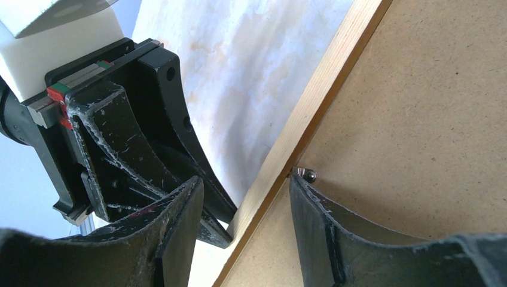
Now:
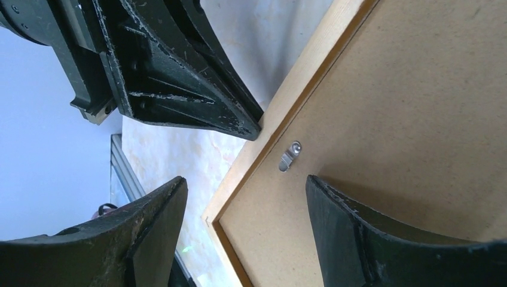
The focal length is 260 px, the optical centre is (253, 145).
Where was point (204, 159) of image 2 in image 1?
hidden
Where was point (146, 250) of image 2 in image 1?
on the gripper
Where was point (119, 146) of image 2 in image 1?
hidden
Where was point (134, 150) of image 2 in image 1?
hidden
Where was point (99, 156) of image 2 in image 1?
hidden
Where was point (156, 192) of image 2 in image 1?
on the gripper
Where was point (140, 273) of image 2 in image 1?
on the gripper
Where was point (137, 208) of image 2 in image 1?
on the gripper
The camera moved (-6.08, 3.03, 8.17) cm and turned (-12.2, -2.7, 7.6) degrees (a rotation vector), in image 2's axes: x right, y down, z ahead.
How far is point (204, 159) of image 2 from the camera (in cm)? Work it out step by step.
In image 1: hidden, so can't triangulate
Estimated depth ≈ 26.7 cm
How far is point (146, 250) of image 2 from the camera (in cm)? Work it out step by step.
In image 1: it moves with the camera, so can't triangulate
Estimated depth ≈ 9.0 cm
